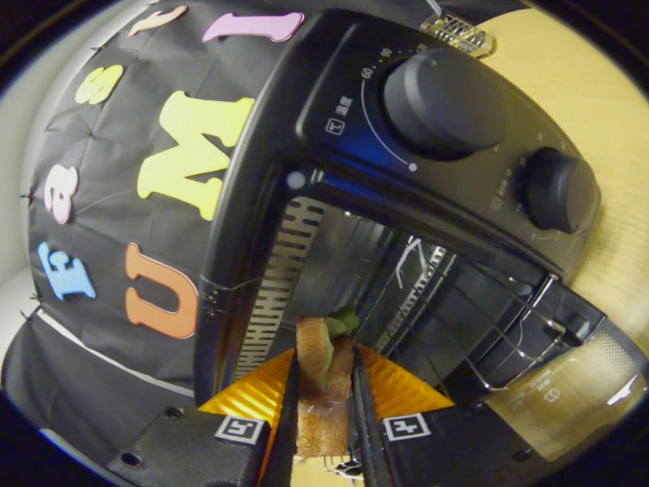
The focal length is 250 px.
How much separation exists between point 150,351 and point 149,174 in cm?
68.8

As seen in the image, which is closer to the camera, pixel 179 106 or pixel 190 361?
pixel 179 106

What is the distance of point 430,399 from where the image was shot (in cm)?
7.2

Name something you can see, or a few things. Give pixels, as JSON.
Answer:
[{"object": "smaller knob", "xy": [558, 190]}, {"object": "sandwich", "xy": [322, 373]}, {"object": "toaster oven", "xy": [366, 201]}, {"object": "wire rack", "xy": [483, 318]}, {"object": "light wooden table", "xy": [632, 225]}, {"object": "large knob", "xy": [445, 104]}]

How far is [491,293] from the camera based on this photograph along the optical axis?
125 mm

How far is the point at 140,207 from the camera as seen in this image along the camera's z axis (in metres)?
0.588

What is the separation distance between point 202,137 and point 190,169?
10.3 centimetres

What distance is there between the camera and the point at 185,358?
65.1cm

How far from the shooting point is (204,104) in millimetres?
527

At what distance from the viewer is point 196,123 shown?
0.539m

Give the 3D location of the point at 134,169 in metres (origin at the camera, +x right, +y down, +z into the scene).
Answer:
(-0.579, -0.265, 0.568)

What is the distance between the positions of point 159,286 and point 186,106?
1.990 feet

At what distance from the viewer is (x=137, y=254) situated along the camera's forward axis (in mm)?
608

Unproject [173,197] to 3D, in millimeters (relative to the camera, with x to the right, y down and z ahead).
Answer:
(-411, -146, 586)

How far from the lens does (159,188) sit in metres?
0.576

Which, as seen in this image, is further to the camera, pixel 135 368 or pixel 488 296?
pixel 135 368

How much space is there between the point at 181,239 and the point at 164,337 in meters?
0.390

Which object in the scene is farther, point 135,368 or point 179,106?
point 135,368
